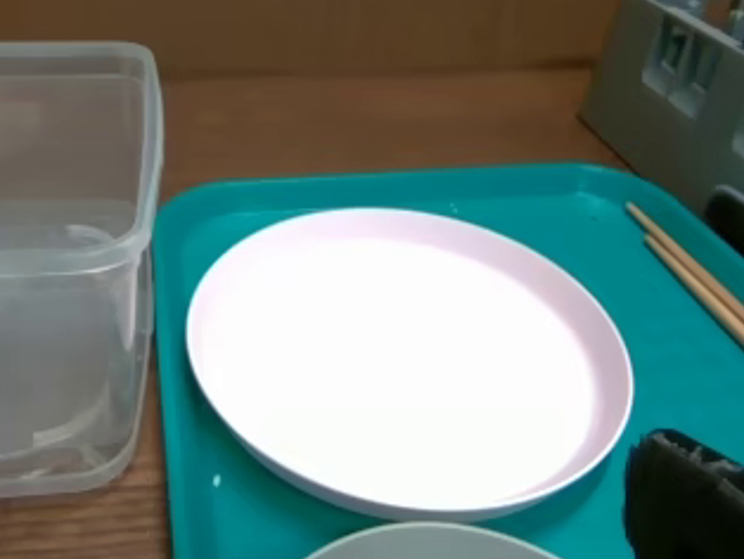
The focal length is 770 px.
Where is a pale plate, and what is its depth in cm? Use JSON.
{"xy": [411, 356], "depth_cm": 34.3}
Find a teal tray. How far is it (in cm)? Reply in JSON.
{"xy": [252, 527], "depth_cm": 27.1}
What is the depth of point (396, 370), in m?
0.334
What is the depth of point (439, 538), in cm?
21.7
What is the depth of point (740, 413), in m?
0.325
